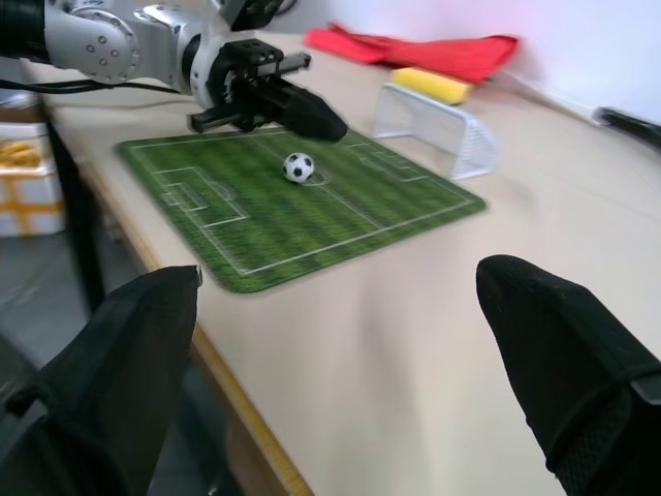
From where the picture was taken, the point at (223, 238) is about 22.5 centimetres away.
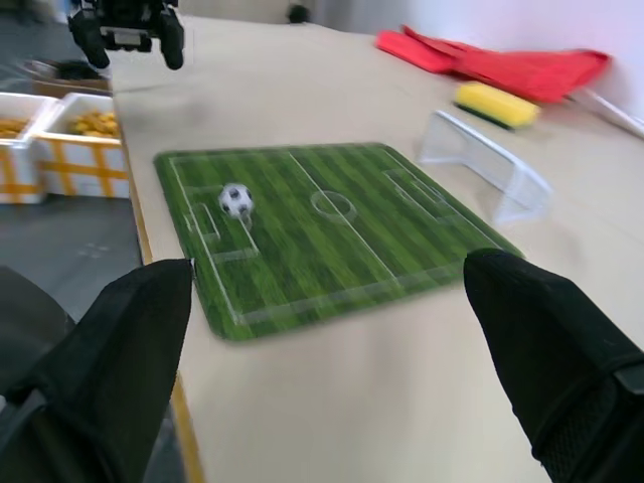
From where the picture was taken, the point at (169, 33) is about 31.6 centimetres away.
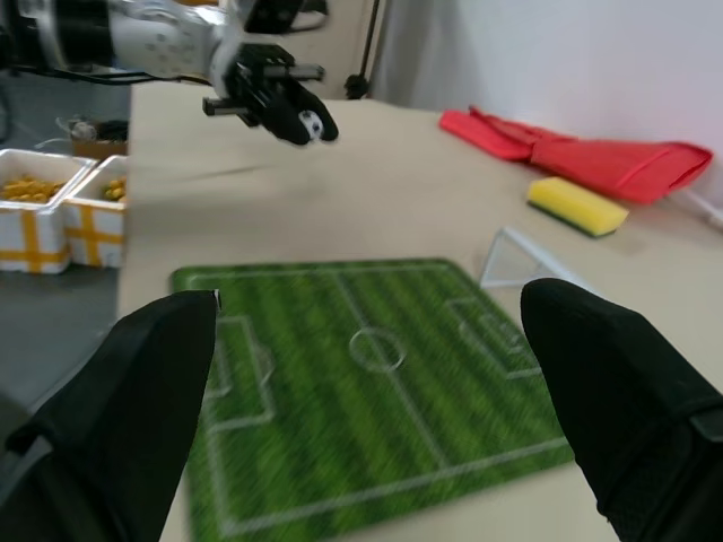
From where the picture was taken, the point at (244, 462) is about 18.9 centimetres away.
